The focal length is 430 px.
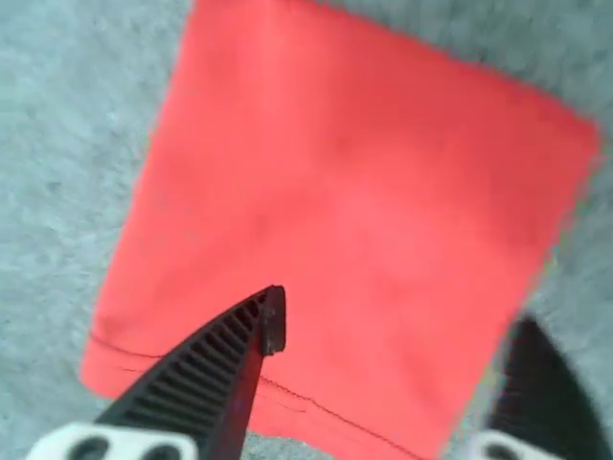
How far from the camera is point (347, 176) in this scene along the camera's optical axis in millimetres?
170

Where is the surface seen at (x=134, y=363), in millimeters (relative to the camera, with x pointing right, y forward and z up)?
(-90, 216, -66)

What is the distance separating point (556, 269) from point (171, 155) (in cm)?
16.1

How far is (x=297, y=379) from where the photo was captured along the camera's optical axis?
20.1 centimetres

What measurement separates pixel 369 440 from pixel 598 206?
0.458 feet

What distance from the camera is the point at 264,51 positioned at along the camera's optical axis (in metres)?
0.164

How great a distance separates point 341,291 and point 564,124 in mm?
104

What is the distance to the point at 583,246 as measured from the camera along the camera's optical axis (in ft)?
0.529

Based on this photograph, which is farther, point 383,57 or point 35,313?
point 35,313

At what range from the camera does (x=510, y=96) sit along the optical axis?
15.2cm

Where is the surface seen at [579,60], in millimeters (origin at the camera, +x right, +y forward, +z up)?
(89, 146, 57)

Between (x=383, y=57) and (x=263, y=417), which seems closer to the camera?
(x=383, y=57)

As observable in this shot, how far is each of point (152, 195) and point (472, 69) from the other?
5.43 inches

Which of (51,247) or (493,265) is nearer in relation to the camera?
(493,265)

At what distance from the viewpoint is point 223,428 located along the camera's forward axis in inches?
3.27

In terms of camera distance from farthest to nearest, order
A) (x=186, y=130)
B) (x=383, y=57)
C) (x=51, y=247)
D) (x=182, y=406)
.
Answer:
(x=51, y=247) > (x=186, y=130) > (x=383, y=57) > (x=182, y=406)

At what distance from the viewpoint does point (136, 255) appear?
0.652ft

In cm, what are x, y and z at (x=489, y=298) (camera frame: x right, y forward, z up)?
(7.0, 17.3, -2.7)

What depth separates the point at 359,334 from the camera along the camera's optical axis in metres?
0.189

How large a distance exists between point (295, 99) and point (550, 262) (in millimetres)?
116

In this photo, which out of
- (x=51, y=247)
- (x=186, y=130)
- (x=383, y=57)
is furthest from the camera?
(x=51, y=247)

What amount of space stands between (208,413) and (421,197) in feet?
0.373

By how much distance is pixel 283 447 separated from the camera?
0.213 meters
